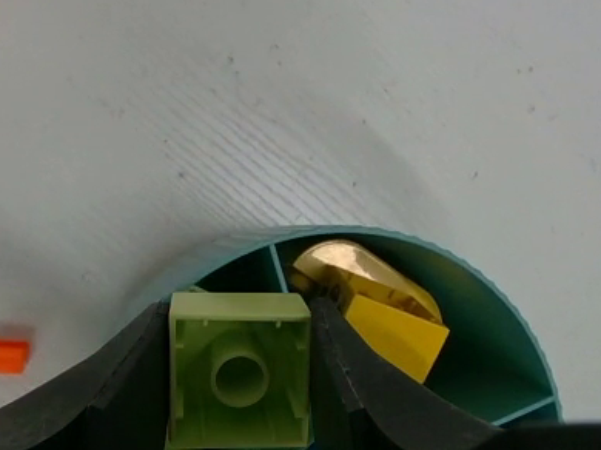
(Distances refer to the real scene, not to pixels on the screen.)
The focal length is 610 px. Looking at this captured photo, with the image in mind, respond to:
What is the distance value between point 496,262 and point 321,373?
205 millimetres

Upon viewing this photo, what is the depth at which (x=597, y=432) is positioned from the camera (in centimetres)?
3.4

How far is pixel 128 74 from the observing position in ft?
0.795

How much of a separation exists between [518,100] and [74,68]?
202 mm

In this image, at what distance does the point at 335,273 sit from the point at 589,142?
0.189 m

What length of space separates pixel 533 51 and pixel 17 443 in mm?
294

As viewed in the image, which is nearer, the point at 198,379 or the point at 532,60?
the point at 198,379

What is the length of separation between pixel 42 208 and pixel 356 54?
0.487 feet

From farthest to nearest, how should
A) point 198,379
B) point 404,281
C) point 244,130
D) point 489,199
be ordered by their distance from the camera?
point 489,199, point 244,130, point 404,281, point 198,379

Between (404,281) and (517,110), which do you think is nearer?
(404,281)

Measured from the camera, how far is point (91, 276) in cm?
23.8

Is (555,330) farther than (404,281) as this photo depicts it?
Yes

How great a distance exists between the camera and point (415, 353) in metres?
0.179

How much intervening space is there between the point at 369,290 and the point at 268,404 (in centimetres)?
6.0

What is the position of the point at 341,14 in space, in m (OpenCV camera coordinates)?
(0.018, -0.092, 0.269)

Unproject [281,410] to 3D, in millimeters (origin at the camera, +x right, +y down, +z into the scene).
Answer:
(-4, 41, 134)

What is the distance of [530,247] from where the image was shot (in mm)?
298

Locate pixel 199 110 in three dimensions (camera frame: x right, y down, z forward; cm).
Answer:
(-4.2, -4.7, 25.1)

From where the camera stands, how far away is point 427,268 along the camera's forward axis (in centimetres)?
19.8

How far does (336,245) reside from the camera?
186 millimetres

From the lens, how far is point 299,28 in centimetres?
26.4

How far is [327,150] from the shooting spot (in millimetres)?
268

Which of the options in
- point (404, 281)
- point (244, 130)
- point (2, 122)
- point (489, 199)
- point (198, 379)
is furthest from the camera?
point (489, 199)
